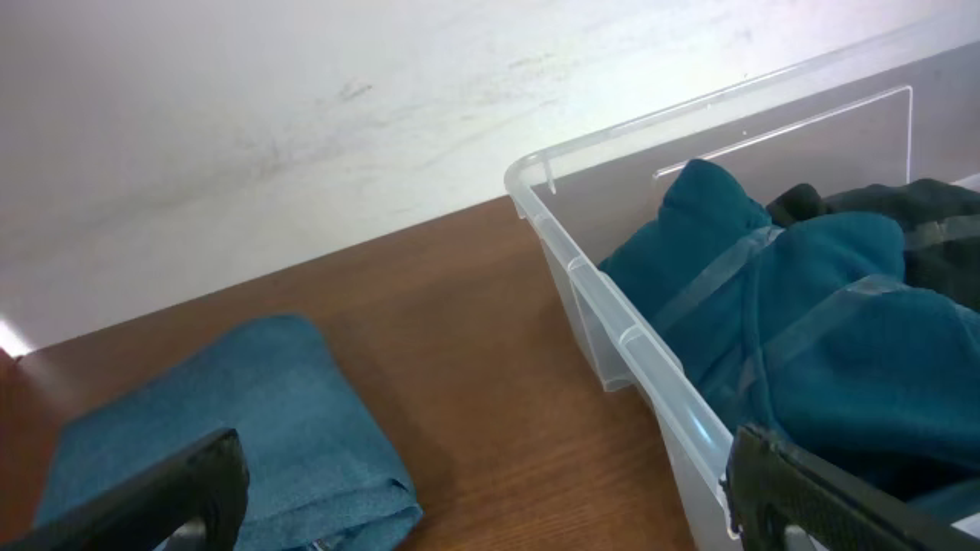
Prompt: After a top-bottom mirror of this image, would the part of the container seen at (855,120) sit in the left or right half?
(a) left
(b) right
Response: (b)

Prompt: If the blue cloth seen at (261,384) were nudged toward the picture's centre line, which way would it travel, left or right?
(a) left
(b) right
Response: (b)

